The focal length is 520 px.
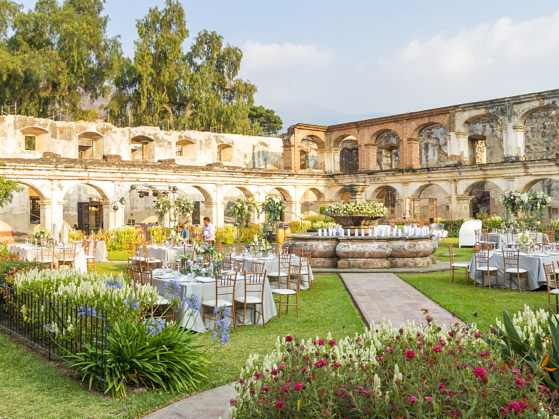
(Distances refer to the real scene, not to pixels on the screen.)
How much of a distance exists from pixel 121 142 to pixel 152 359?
26559mm

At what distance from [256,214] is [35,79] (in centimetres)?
1638

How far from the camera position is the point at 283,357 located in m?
4.14

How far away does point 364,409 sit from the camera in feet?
10.4

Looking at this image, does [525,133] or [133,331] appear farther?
[525,133]

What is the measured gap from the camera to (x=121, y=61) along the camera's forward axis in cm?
3689

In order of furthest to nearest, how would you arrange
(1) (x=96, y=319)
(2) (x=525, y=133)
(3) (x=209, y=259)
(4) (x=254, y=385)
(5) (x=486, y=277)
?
1. (2) (x=525, y=133)
2. (5) (x=486, y=277)
3. (3) (x=209, y=259)
4. (1) (x=96, y=319)
5. (4) (x=254, y=385)

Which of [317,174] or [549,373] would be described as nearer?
[549,373]

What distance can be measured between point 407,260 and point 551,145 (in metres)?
23.5

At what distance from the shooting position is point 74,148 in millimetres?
28648

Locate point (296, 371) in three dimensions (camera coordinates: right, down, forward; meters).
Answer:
(0.11, 1.10, 3.57)

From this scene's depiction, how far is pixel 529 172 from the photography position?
27560mm

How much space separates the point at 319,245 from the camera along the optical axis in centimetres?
1557

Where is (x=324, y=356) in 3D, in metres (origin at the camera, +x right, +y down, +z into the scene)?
(0.33, 1.10, 3.92)

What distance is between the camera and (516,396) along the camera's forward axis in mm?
3234

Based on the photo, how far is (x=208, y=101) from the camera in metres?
37.9

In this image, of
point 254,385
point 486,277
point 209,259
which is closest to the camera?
point 254,385

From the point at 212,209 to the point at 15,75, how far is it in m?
15.4

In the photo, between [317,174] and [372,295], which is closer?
[372,295]

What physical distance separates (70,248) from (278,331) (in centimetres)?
951

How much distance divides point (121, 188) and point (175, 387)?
22.6m

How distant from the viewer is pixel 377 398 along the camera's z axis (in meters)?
3.20

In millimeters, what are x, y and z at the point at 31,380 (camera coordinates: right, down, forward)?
(-2748, 1896, 5761)
